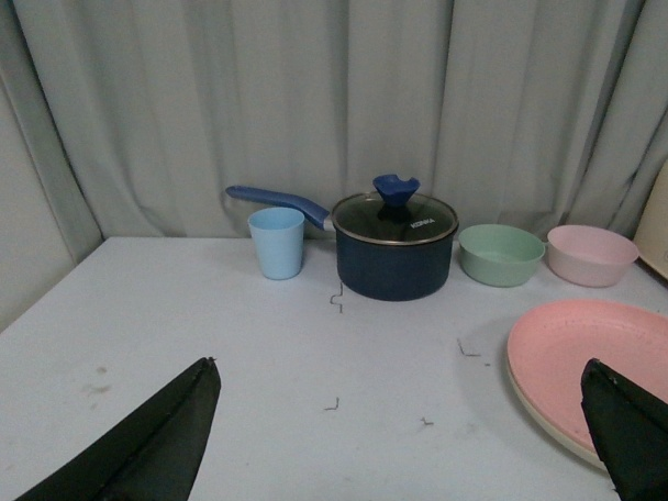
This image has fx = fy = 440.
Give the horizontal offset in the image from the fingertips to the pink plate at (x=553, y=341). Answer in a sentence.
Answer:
To line the gripper up with the pink plate at (x=553, y=341), it needs to move 22 centimeters right.
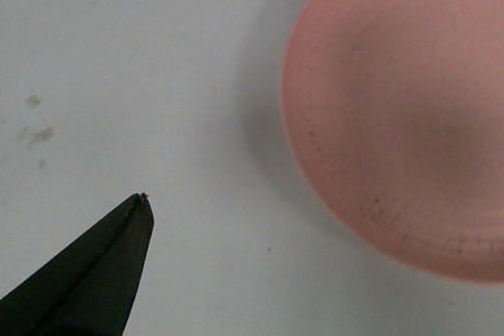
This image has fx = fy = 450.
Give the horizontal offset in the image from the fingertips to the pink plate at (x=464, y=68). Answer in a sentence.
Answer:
To line the gripper up with the pink plate at (x=464, y=68), it needs to move 11 centimeters right.
